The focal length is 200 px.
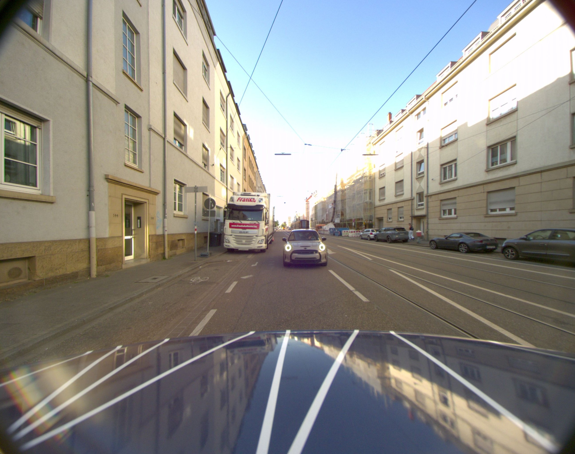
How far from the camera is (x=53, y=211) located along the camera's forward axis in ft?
15.4

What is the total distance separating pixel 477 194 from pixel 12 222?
74.1 feet

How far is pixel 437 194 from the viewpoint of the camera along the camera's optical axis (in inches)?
743

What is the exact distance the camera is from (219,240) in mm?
15633

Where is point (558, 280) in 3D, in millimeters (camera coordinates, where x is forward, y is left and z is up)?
(6172, -8264, -1566)

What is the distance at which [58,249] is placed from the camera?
4759 mm

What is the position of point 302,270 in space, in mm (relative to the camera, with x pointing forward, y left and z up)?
(7765, -543, -1575)

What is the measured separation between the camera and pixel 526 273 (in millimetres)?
7028

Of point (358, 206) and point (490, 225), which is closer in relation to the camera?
point (490, 225)

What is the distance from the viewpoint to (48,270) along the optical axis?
4.57 m

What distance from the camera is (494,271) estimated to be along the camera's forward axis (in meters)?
7.26

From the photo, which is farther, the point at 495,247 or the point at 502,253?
the point at 495,247

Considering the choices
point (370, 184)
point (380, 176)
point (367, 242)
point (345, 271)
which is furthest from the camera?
point (370, 184)

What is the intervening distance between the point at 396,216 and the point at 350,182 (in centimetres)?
1319

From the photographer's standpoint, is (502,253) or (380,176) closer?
(502,253)

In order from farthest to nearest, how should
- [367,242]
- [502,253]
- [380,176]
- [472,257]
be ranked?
[380,176] > [367,242] > [472,257] > [502,253]

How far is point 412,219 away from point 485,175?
8.26 m

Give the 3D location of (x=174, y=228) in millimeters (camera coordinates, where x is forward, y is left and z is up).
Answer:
(10080, 5699, 29)

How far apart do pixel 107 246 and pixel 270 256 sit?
7.25 meters

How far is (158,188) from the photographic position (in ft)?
28.6

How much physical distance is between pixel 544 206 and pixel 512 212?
1.78 meters

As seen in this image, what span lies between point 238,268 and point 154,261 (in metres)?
3.50

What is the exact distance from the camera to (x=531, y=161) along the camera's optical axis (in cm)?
1185
